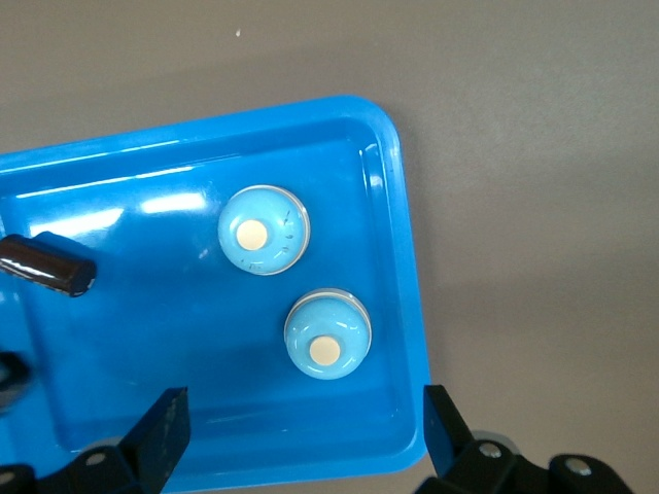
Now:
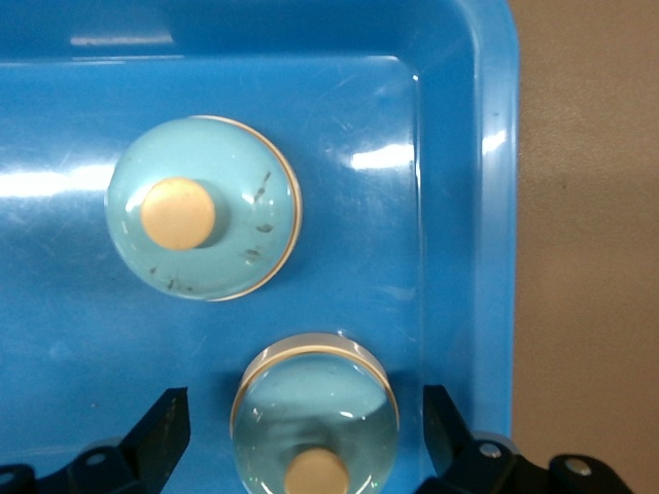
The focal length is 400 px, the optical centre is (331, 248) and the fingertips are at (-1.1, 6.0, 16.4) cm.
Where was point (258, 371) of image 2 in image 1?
[297, 306]
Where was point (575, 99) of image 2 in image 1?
[449, 147]
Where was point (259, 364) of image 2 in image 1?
[297, 303]
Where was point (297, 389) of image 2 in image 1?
[314, 311]
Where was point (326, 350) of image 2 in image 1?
[329, 294]
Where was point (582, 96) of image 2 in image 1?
[453, 145]
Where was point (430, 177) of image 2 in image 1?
[373, 201]
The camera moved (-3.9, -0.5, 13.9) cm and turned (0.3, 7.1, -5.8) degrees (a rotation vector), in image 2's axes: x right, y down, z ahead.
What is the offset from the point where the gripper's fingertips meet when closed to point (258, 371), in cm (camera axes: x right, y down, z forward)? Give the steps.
In image 1: (297, 306)
Lens distortion: small
Without the rotation = (297, 306) rotated by (-0.3, -7.1, 5.8) degrees = (240, 303)
Shift in y = 303 - 371 = -68 px
Pixels from centre = 303 - 248 = 55 px
Depth = (focal length * move down - pixels from centre * move ahead) / shift = (400 * (-0.5) - 55 * 13.9) / (-68) = (-200 - 764.5) / (-68) = -964.5 / (-68) = 14.2 cm
Right of the camera = (x - centre x) * depth / focal length = (258 - 331) * 14.2 / 400 = -2.6 cm
Down from the camera = (y - centre y) * depth / focal length = (371 - 248) * 14.2 / 400 = 4.4 cm
From the fingertips = (right, down, depth) - fingertips = (-2.6, 4.4, 14.2) - (-1.1, 6.0, 16.4) = (-1.5, -1.6, -2.2) cm
If I closed now, would that point be between the fingertips? no
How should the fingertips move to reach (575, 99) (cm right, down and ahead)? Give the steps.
In image 1: (449, 147)
Lens distortion: small
Without the rotation = (449, 147) rotated by (-0.3, -7.1, 5.8) degrees = (406, 162)
Shift in x = 406 - 575 = -169 px
Pixels from centre = 406 - 331 = 75 px
Depth = (focal length * move right - pixels from centre * move ahead) / shift = (400 * (-3.9) - 75 * 13.9) / (-169) = (-1560 - 1042.5) / (-169) = -2602.5 / (-169) = 15.4 cm
Right of the camera = (x - centre x) * depth / focal length = (575 - 331) * 15.4 / 400 = 9.4 cm
Down from the camera = (y - centre y) * depth / focal length = (99 - 248) * 15.4 / 400 = -5.7 cm
From the fingertips = (right, down, depth) - fingertips = (9.4, -5.7, 15.4) - (-1.1, 6.0, 16.4) = (10.5, -11.7, -1.0) cm
If I closed now, would that point be between the fingertips? no
